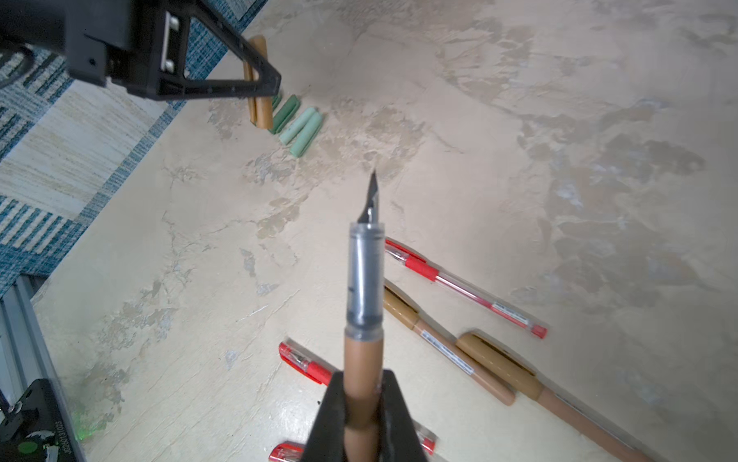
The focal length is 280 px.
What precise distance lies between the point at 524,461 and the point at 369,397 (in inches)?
7.03

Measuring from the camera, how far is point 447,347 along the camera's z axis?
0.212 m

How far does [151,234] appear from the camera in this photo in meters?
0.383

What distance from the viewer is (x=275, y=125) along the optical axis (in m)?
0.369

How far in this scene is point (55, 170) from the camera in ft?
1.419

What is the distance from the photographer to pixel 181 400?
277 millimetres

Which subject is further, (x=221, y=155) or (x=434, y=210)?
(x=221, y=155)

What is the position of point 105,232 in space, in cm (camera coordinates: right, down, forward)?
(-40.9, 0.2, 41.9)

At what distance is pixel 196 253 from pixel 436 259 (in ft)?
0.958

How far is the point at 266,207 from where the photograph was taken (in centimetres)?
33.3

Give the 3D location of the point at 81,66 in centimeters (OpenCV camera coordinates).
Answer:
(-13.6, -7.3, 12.8)

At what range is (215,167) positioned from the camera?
1.278 ft

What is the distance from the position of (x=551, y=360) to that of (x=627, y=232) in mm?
108

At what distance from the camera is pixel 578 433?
0.598 feet

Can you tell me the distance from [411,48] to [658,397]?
15.00 inches

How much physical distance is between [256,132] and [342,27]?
0.641 ft

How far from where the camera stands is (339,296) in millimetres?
265

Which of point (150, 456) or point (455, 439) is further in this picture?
point (150, 456)

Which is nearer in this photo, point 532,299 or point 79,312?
point 532,299

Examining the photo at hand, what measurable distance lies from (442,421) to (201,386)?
0.770 ft

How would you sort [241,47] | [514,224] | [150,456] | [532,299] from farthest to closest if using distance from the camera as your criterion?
[150,456] → [514,224] → [532,299] → [241,47]

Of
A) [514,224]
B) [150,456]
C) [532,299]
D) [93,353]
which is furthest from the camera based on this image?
[93,353]

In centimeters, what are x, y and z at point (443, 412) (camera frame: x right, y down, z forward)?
(5.6, 12.6, 20.8)
